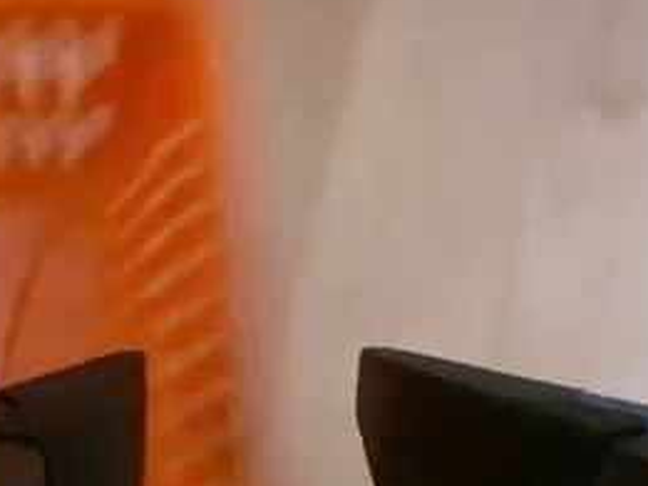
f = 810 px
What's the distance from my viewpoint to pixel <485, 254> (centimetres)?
About 19.3 centimetres from the camera.
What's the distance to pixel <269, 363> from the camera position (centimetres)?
About 17.0 centimetres.
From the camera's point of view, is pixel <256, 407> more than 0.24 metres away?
no
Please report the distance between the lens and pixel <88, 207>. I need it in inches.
Maybe 6.5 inches.
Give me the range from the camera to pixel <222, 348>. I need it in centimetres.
Roughly 16.5 centimetres from the viewpoint.
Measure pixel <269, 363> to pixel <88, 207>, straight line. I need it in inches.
My estimate is 2.0 inches.
